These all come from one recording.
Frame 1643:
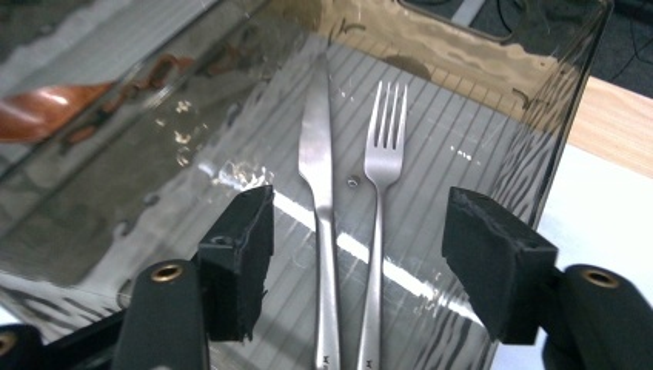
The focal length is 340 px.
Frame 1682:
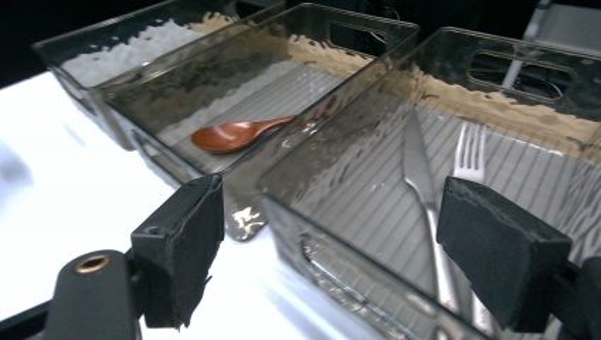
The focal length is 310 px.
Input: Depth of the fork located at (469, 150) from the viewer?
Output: 10.8 in
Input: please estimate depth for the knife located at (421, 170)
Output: 10.4 in
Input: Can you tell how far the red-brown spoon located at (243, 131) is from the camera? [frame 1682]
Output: 11.9 in
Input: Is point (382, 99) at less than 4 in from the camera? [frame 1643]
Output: no
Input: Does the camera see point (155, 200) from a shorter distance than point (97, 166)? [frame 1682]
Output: yes
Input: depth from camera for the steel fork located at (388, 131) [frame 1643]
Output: 8.5 in
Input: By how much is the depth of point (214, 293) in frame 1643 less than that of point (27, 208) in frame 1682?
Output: 8.3 in
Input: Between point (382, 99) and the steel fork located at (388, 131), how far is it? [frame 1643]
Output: 1.1 in
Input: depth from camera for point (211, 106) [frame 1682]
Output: 13.7 in
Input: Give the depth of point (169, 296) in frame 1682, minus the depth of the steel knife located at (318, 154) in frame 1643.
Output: -5.7 in
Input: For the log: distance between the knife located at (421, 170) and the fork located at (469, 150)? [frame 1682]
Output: 2.0 in
